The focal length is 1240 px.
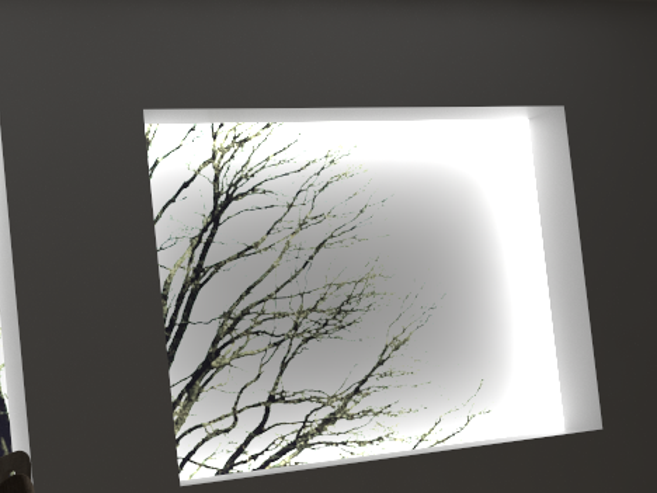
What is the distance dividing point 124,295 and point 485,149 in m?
1.92

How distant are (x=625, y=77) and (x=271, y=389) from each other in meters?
1.91

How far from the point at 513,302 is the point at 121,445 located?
1987 mm

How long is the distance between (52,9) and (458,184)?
192 centimetres

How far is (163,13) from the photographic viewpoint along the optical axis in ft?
13.9

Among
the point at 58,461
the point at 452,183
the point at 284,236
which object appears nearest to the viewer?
the point at 58,461

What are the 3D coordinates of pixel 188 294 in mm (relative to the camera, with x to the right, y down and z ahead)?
(-516, 176, 4577)

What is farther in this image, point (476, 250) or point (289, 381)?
point (476, 250)

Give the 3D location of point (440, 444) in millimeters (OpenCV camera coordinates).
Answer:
(442, 791, 5009)

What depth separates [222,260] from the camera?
4659 millimetres

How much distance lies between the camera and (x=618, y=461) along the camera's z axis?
4.90 meters

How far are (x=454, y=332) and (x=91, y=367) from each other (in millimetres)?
1725

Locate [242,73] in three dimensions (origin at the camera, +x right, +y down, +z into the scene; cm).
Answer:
(-30, -60, 434)

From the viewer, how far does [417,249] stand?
16.7ft

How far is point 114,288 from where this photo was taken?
4012 mm

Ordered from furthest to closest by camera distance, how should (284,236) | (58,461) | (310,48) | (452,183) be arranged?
(452,183) > (284,236) > (310,48) > (58,461)

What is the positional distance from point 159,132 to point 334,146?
2.43 ft

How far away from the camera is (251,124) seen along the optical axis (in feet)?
15.7

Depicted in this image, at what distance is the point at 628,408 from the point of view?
4.96 m

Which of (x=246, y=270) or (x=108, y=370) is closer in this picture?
(x=108, y=370)

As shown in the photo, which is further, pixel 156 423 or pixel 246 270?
pixel 246 270

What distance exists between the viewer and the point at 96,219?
4.01 meters

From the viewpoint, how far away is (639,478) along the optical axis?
4934mm
